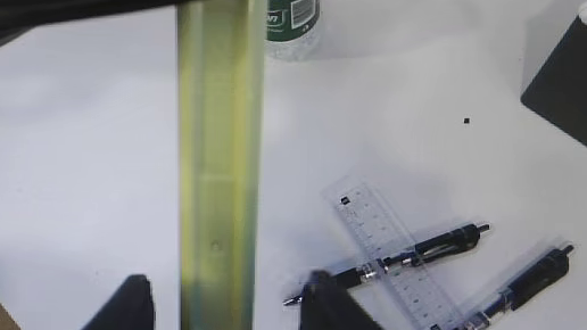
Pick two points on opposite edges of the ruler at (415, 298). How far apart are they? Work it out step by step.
True size ≈ 2.7 cm
Opposite edges: (402, 308), (436, 284)
Apparent size = √((436 - 402)² + (308 - 284)²) = 42 px
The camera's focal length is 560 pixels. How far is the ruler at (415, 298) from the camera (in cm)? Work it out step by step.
Distance from the camera = focal length · true size / apparent size = 560 · 2.7 / 42 = 36.0 cm
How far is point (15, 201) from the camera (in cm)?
44.8
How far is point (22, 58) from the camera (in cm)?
50.0
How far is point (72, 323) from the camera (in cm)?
40.5
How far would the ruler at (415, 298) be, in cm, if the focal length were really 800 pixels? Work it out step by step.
Distance from the camera = focal length · true size / apparent size = 800 · 2.7 / 42 = 51.4 cm
